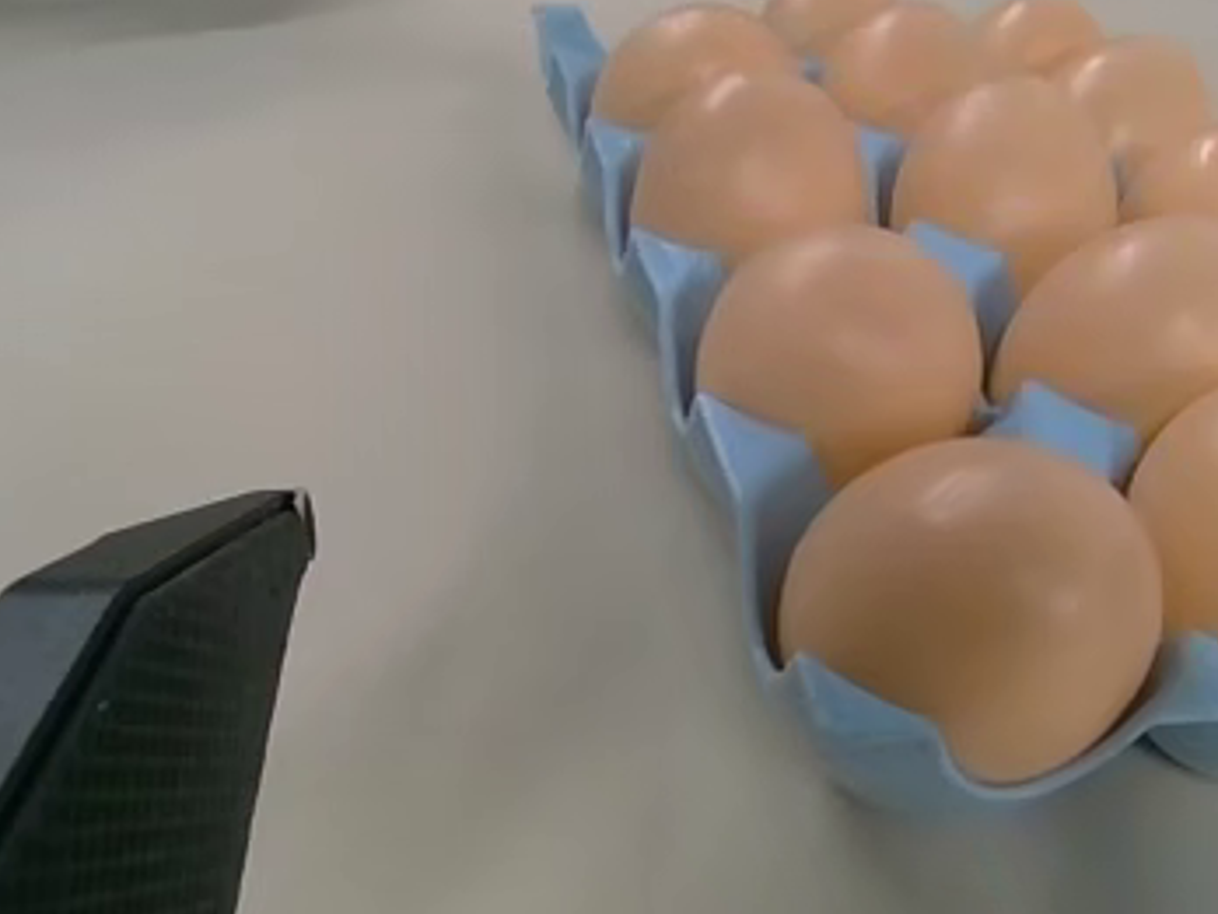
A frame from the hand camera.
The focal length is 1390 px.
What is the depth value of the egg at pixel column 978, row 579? about 14.6cm
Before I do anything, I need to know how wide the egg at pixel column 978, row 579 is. about 4.0cm
